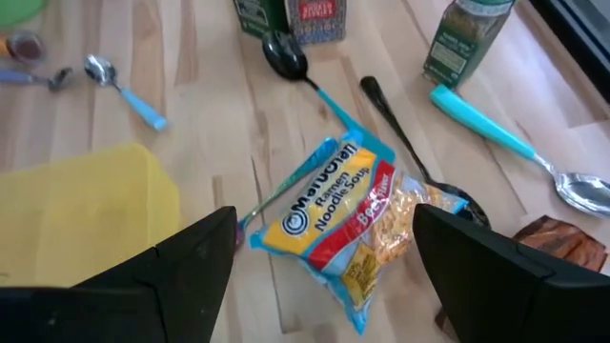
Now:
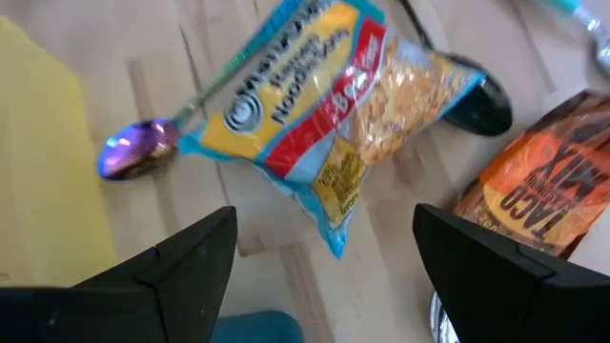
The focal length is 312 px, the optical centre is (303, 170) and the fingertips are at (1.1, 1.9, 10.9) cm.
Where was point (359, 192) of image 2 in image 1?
[376, 284]
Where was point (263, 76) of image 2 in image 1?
[310, 198]
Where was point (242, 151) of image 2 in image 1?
[292, 249]
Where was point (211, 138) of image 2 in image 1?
[271, 238]
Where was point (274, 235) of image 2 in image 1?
[309, 316]
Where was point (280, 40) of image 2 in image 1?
[322, 174]
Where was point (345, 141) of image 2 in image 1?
[366, 246]
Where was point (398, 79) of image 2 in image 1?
[402, 204]
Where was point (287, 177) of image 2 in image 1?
[323, 270]
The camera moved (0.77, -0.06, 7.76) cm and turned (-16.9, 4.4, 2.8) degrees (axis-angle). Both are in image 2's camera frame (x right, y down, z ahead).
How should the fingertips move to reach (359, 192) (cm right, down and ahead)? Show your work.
In image 1: (376, 284)
Lens distortion: small
With the camera's turn undone = (376, 284) rotated by (16.9, -4.4, -2.8) degrees = (350, 184)
Shift in x = 350 - 359 = -9 px, too small to triangulate
Depth by eye: about 20.3 cm
Right of the camera = (x - centre x) * depth / focal length = (359 - 303) * 20.3 / 312 = 3.6 cm
Down from the camera = (y - centre y) * depth / focal length = (192 - 170) * 20.3 / 312 = 1.4 cm
From the fingertips = (right, down, depth) - fingertips = (3.6, 1.4, 20.3) - (1.1, 1.9, 10.9) = (2.5, -0.5, 9.4) cm
Would closing now pinch that exact spot? no
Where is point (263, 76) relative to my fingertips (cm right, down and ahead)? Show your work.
In image 1: (310, 198)
Lens distortion: small
With the camera's turn undone = (310, 198) rotated by (16.9, -4.4, -2.8) degrees = (285, 105)
Shift in y = 105 - 76 = 29 px
Pixels from centre = 105 - 170 = -65 px
Depth = (focal length * move down - pixels from centre * move ahead) / shift = (312 * (-0.06) - (-65) * 7.76) / 29 = (-18.72 - (-504.4)) / 29 = 485.68 / 29 = 16.7 cm
Right of the camera = (x - centre x) * depth / focal length = (263 - 303) * 16.7 / 312 = -2.1 cm
Down from the camera = (y - centre y) * depth / focal length = (76 - 170) * 16.7 / 312 = -5.0 cm
From the fingertips = (right, down, depth) - fingertips = (-2.1, -5.0, 16.7) - (1.1, 1.9, 10.9) = (-3.2, -6.9, 5.8) cm
Would closing now pinch that exact spot? no
